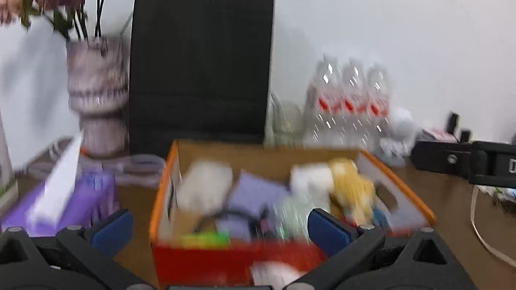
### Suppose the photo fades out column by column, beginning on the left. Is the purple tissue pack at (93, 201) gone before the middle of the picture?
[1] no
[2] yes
2

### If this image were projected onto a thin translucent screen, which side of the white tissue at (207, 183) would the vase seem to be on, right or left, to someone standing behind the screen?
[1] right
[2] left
1

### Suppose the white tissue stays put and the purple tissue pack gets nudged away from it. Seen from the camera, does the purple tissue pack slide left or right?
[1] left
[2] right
1

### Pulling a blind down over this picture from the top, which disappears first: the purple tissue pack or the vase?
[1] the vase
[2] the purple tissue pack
1

